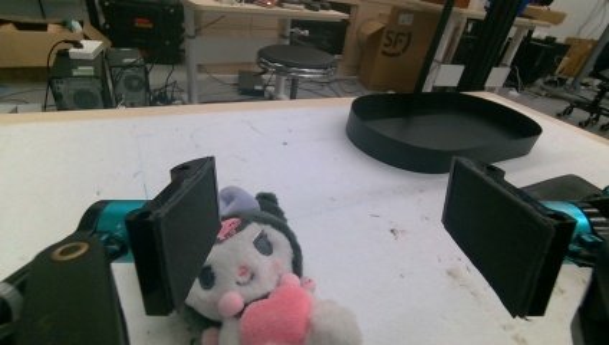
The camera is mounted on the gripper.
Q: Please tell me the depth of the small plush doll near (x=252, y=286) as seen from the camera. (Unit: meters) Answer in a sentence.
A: The distance from the camera to the small plush doll near (x=252, y=286) is 0.133 meters.
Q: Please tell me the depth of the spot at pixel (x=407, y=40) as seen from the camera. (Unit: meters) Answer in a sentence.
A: The distance from the camera to the spot at pixel (x=407, y=40) is 2.438 meters.
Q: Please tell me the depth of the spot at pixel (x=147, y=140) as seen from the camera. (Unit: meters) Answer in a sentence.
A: The distance from the camera to the spot at pixel (x=147, y=140) is 0.307 meters.
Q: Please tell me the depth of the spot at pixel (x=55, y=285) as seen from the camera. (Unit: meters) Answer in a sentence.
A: The distance from the camera to the spot at pixel (x=55, y=285) is 0.054 meters.
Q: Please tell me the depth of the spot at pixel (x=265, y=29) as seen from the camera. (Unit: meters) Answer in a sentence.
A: The distance from the camera to the spot at pixel (x=265, y=29) is 1.767 meters.
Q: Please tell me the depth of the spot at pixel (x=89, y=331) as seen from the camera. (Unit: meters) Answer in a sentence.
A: The distance from the camera to the spot at pixel (x=89, y=331) is 0.045 meters.
